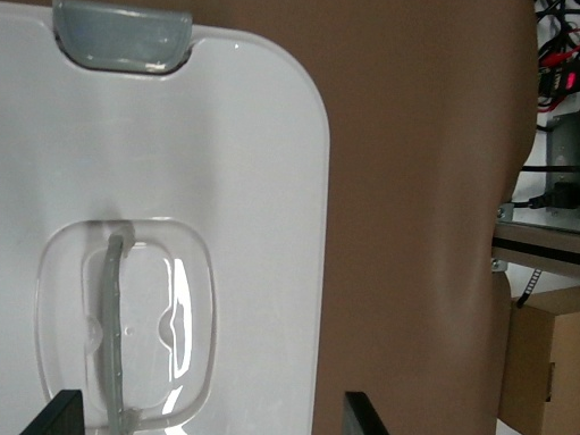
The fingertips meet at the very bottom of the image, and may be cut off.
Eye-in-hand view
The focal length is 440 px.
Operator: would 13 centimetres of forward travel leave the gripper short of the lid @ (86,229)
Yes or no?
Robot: No
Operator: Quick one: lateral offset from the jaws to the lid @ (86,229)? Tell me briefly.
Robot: Something like 7.1 centimetres to the left.
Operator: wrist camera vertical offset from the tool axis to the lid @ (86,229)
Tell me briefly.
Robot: 6.6 centimetres up in the tool frame.
